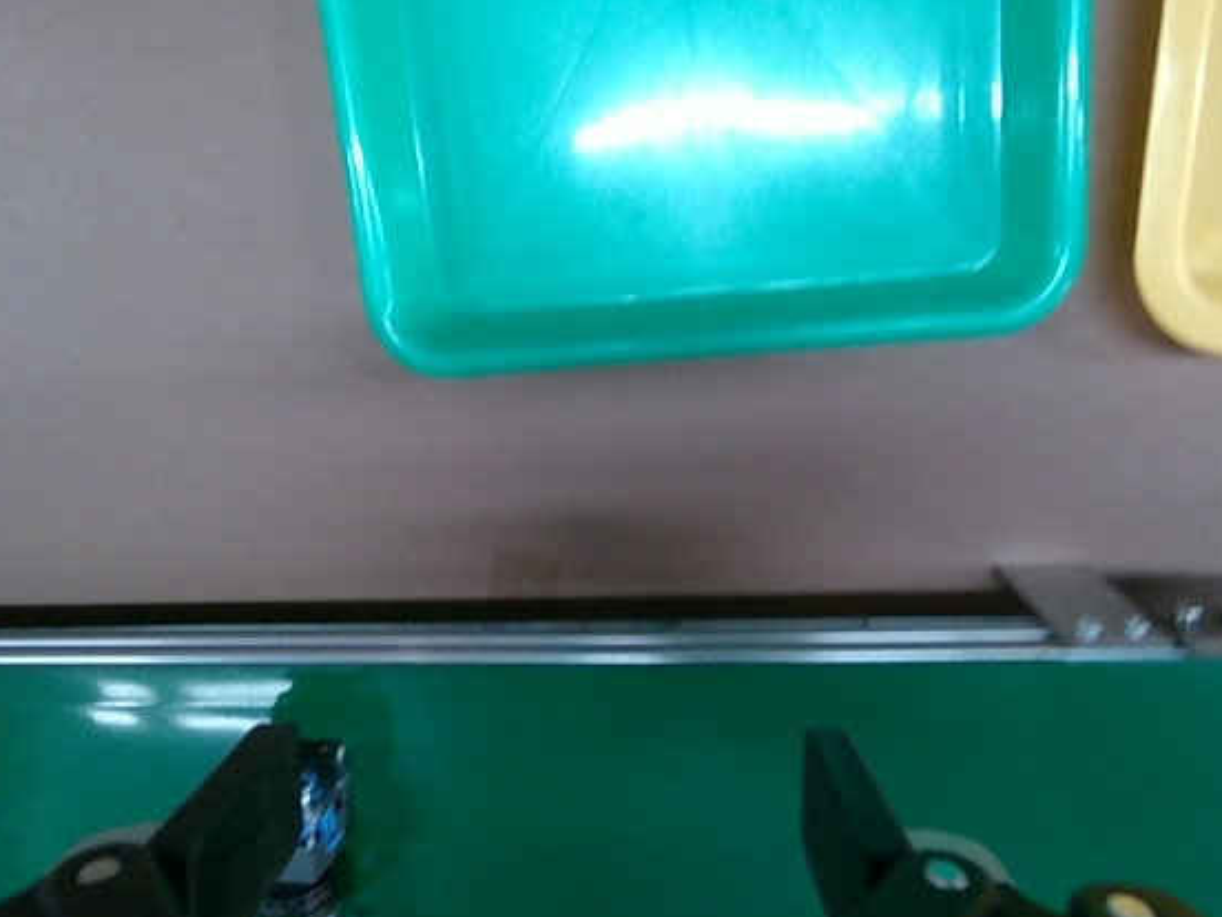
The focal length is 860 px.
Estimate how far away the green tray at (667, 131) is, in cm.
28.9
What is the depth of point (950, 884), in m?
0.101
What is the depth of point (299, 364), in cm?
34.8
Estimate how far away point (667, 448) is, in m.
0.339
